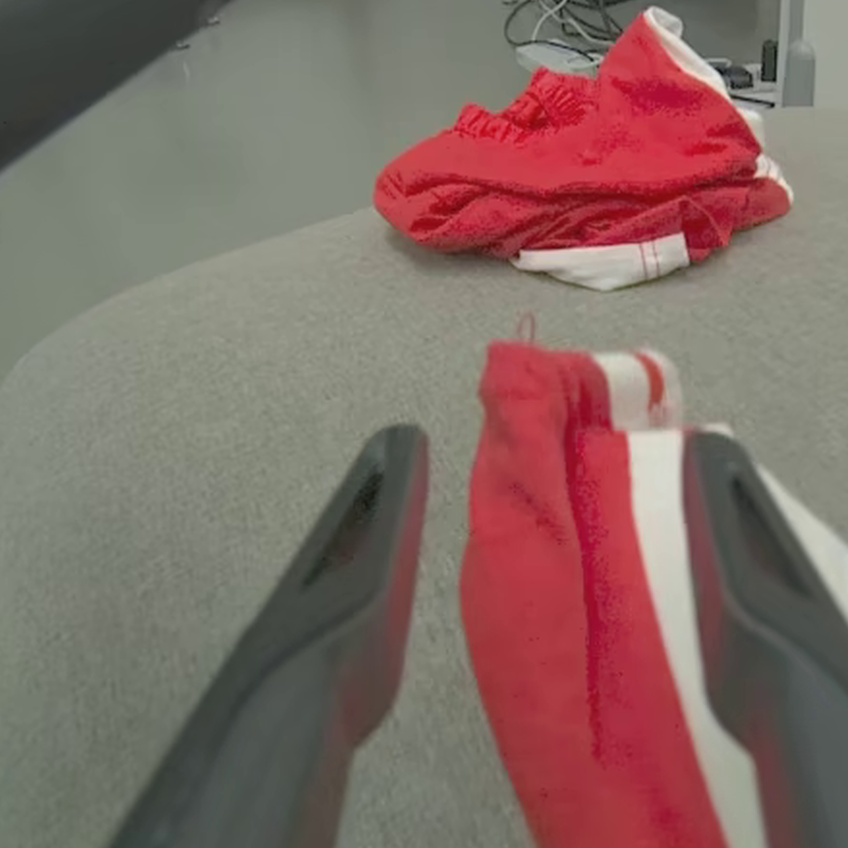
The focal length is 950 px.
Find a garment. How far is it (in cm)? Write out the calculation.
Position in the image: (599, 180)
Edge pixels: (456, 250), (732, 104)
Apparent size = √((732 − 456)² + (250 − 104)²) = 312 px
Physical size ≈ 13.2 cm
Distance from the camera = focal length × physical size / apparent size = 950 × 13.2 / 312 = 40.2 cm
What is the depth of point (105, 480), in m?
0.297
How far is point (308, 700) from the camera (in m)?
0.077
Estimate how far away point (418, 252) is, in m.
0.393
